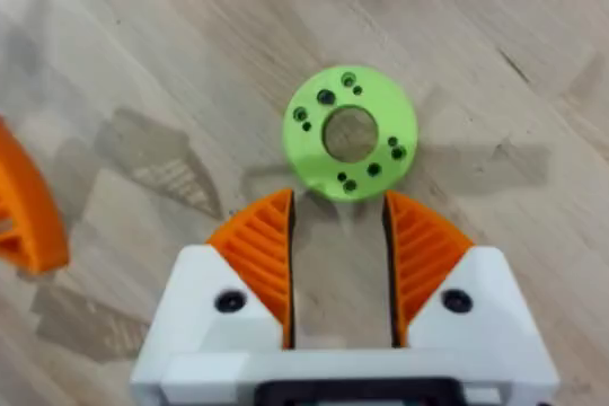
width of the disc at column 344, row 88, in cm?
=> Around 8.7 cm, I'd say.
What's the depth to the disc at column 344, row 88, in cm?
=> Estimated at 26.7 cm.
